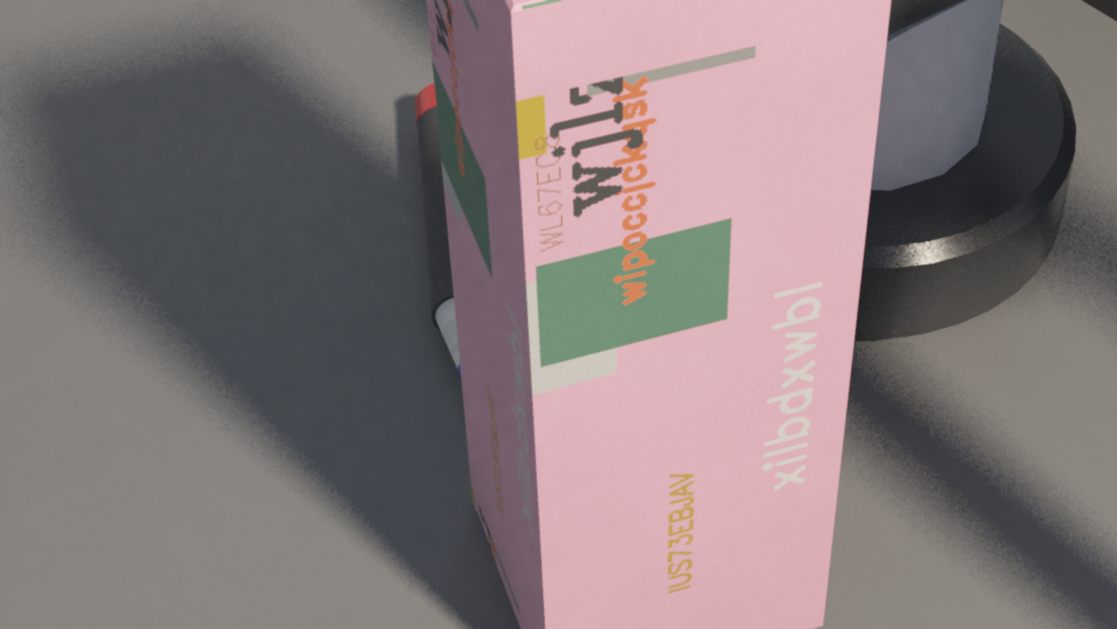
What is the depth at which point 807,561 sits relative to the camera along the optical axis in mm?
480

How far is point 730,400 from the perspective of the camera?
1.409 feet

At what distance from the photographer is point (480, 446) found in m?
0.49

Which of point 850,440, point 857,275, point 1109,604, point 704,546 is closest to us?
point 857,275

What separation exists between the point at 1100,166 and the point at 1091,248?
3.5 cm

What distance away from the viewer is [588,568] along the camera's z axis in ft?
1.49

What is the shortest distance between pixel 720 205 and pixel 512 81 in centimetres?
5.5

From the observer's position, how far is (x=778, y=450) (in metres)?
0.45

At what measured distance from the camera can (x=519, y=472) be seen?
447mm

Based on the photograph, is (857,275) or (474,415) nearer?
(857,275)

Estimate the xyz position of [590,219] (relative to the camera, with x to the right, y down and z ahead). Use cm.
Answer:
(0.6, -1.7, 38.0)

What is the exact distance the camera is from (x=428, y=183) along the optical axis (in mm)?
593

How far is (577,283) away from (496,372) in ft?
0.19

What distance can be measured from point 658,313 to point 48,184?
27.7cm

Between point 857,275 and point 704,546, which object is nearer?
point 857,275

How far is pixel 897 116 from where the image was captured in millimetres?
537

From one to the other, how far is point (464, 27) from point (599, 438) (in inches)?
3.62

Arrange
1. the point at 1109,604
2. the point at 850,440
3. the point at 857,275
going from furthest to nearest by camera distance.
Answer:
the point at 850,440 → the point at 1109,604 → the point at 857,275

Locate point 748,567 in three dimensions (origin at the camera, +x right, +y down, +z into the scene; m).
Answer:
(0.043, 0.057, 0.474)

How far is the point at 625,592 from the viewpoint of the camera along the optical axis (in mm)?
466

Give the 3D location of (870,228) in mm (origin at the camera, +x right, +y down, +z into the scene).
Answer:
(81, -22, 546)

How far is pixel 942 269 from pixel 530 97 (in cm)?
21.9

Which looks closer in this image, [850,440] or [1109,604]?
[1109,604]
